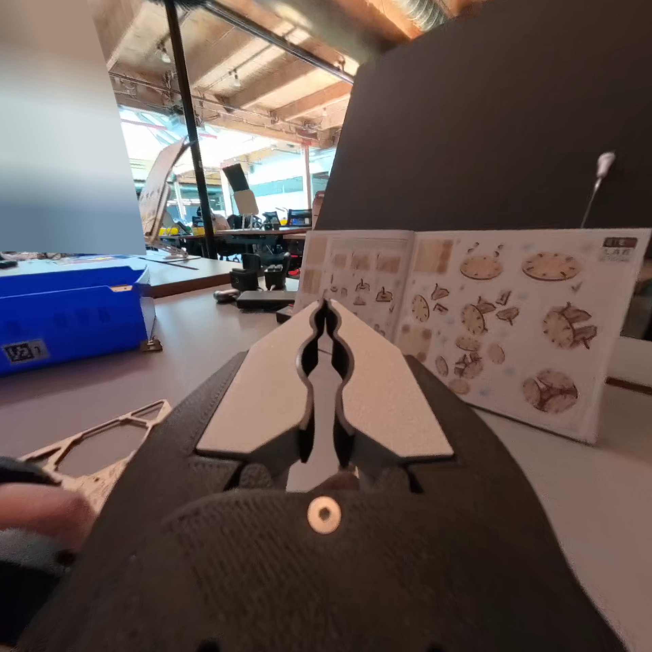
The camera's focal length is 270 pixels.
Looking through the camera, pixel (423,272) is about thirty centimetres away.
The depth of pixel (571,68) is twenty-five centimetres.
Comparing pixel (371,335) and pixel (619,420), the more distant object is pixel (619,420).
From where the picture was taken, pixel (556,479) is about nineteen centimetres away.
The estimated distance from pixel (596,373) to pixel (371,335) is twenty-three centimetres.
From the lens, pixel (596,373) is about twenty-two centimetres away.
